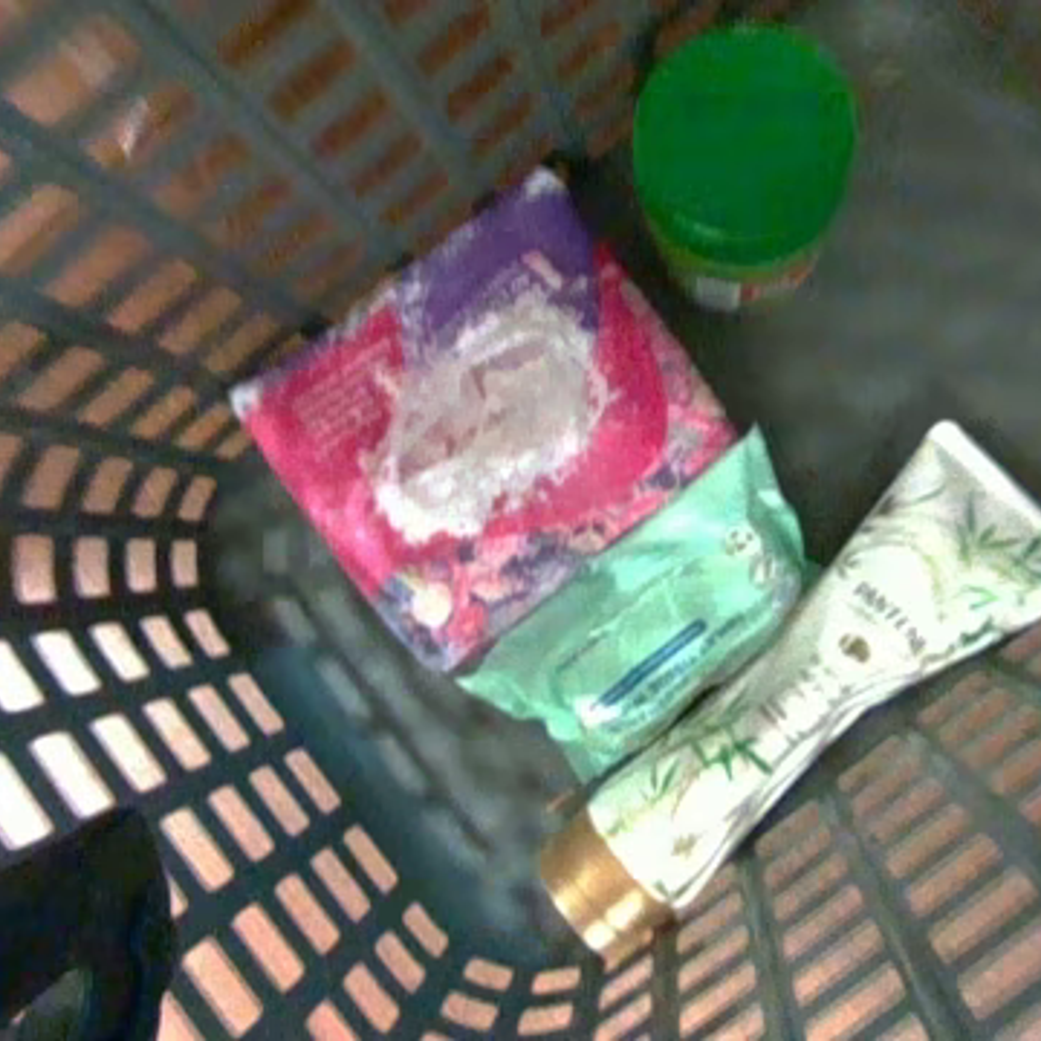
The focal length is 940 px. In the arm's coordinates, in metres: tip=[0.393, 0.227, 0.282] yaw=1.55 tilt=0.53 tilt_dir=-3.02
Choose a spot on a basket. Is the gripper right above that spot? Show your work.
Basket: pixel (59, 200)
Spot straight below the gripper: (689, 666)
Offset right in the picture ≈ -0.140 m
Offset up in the picture ≈ 0.113 m
Picture right, in the arm's axes = (cos(yaw), sin(yaw)) = (cos(1.55), sin(1.55)) = (0.021, 1.000)
Picture up, in the arm's axes = (-sin(yaw), cos(yaw)) = (-1.000, 0.021)
Move = offset right × picture right + offset up × picture up = -0.140 × (0.021, 1.000) + 0.113 × (-1.000, 0.021) = (-0.116, -0.138) m
Goal = tip + move = (0.393, 0.227) + (-0.116, -0.138) = (0.277, 0.089) m
Length of the move = √((-0.116)² + (-0.138)²) = 0.180 m
Lined up (within 0.02 m)? 0.180 ≥ 0.02, so no
